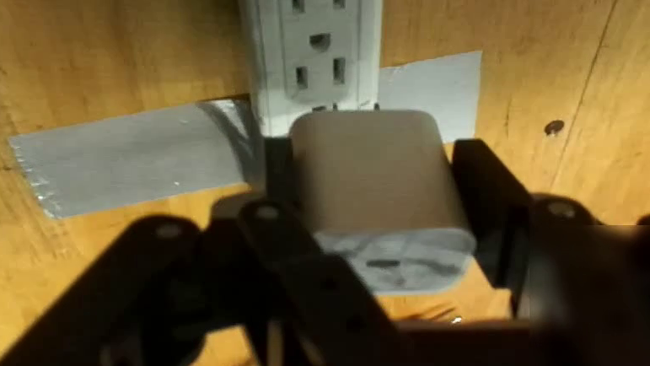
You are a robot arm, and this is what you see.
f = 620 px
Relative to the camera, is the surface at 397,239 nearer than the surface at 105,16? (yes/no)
Yes

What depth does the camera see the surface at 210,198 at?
26.9 centimeters

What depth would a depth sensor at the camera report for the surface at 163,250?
11.0 centimeters

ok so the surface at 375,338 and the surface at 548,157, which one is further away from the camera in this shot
The surface at 548,157

